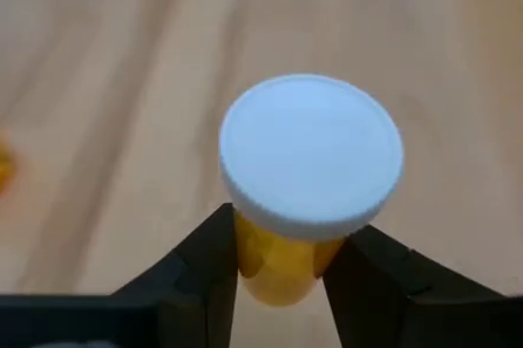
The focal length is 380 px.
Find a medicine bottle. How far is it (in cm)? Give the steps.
Position in the image: (305, 191)
Endpoints: (224, 120), (353, 231)
Span in pixels = sqrt((353 - 224)^2 + (231 - 120)^2) = 170 px
Real span ≈ 2.4 cm
Distance = focal length * real span / span in pixels = 380 * 2.4 / 170 = 5.4 cm
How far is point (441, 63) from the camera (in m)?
0.223
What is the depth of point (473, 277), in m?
0.157
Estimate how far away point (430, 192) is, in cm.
17.8
